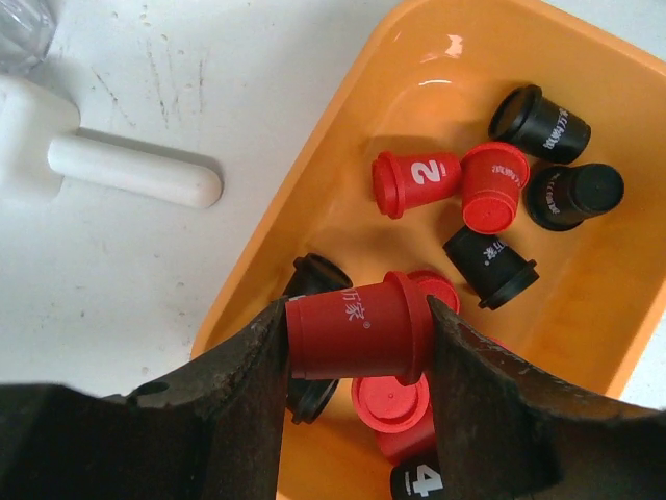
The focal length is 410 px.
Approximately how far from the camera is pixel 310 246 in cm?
23.4

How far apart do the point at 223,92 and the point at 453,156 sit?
0.474 ft

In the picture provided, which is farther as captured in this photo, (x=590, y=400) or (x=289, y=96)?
(x=289, y=96)

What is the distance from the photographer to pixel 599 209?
0.632 ft

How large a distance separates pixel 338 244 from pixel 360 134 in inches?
2.47

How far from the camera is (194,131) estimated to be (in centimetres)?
25.0

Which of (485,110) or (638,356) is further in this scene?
(485,110)

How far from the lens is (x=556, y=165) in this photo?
0.225 meters

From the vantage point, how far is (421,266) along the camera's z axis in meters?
0.232

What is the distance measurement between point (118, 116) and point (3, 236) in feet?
0.340

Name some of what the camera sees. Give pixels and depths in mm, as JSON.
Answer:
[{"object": "storage basket", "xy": [312, 198], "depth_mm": 209}, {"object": "white scoop", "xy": [125, 172], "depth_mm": 236}, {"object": "tabletop", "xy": [94, 302], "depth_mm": 245}, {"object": "red capsule", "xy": [354, 331], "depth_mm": 123}]

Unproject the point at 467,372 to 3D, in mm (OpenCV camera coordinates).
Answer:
(30, 27, 90)

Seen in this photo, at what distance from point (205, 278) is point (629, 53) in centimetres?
23.8

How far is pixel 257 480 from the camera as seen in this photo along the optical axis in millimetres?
93

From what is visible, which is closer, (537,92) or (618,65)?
(618,65)

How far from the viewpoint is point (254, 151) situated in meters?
0.246

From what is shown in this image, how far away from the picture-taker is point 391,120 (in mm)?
238

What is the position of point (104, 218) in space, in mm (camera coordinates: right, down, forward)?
(-141, -21, 249)
